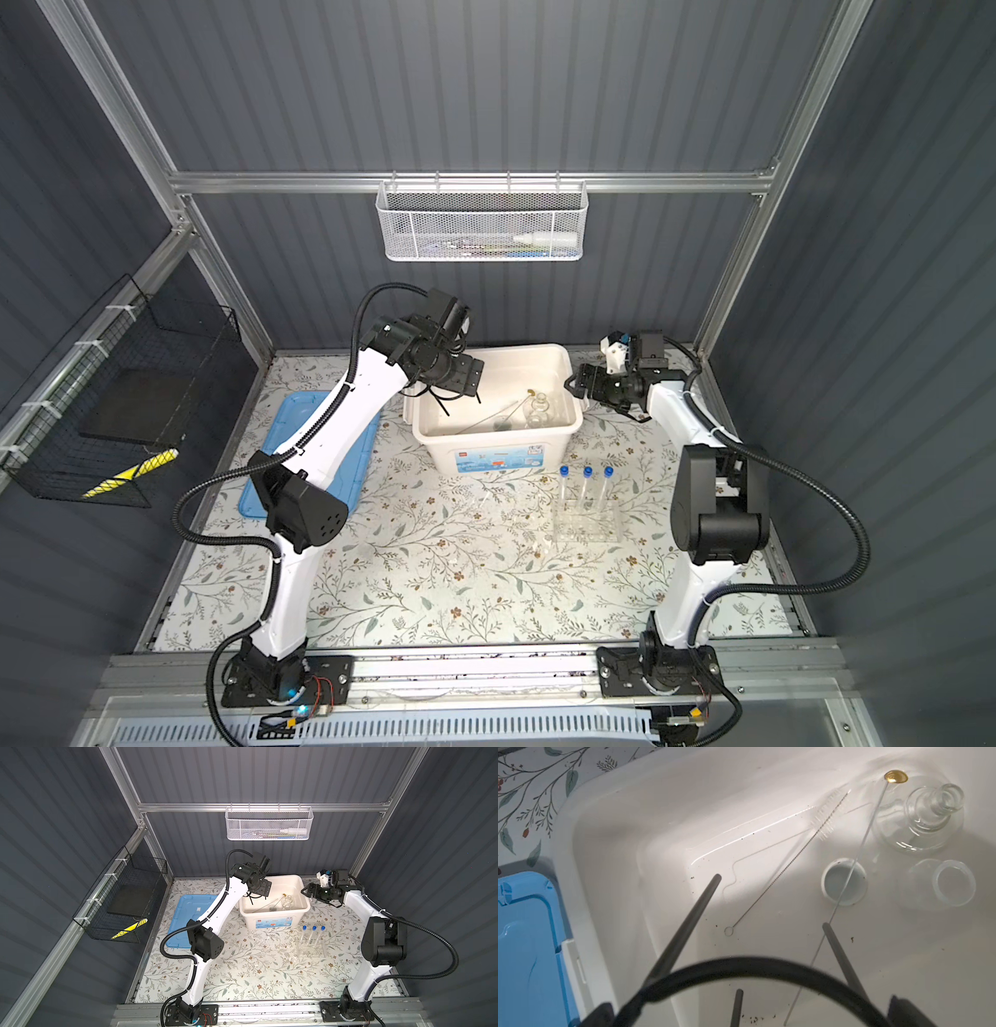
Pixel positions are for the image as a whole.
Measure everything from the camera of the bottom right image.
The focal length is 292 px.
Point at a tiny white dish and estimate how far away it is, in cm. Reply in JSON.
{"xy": [830, 889], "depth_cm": 28.4}
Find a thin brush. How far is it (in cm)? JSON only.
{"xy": [784, 870], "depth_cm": 31.8}
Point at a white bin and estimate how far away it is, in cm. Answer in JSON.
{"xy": [569, 843], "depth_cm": 16.1}
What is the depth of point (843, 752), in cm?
24.1
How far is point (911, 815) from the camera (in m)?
0.264
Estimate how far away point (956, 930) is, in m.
0.306
